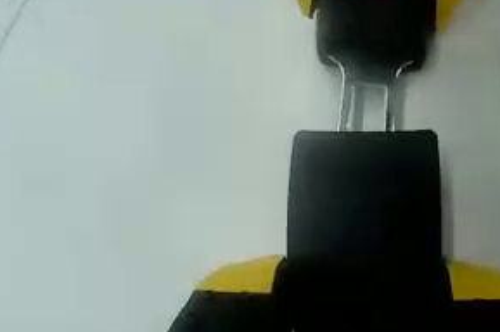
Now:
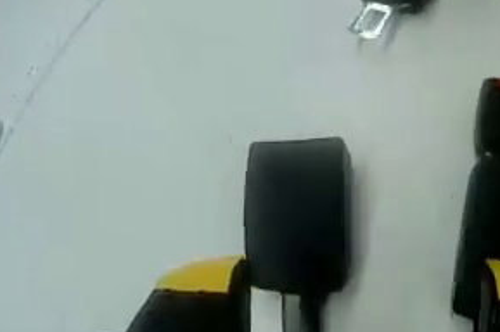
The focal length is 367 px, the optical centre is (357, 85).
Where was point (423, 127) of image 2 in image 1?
[468, 91]
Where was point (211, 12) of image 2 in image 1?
out of view
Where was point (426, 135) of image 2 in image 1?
[475, 102]
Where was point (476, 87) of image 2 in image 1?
out of view
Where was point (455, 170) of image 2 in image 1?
out of view
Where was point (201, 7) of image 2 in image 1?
out of view
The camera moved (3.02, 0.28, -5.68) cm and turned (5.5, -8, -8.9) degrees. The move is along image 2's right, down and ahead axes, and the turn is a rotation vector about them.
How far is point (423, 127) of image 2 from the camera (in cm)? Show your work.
Same point in image 1: (468, 91)
Lens distortion: small
Without the rotation = (468, 91) rotated by (-5.5, 8, 8.9) degrees = (523, 150)
Parallax in x = 523 − 423 = 100 px
Pixels from centre = 523 − 357 = 166 px
Depth = (focal length × move right − pixels from centre × move ahead) / parallax = (367 × 3.02 − 166 × (-5.68)) / 100 = (1108.34 − (-942.88)) / 100 = 2051.22 / 100 = 20.5 cm
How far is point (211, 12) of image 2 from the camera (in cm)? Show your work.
Same point in image 1: out of view, so can't triangulate
Estimated depth ≈ 27.9 cm
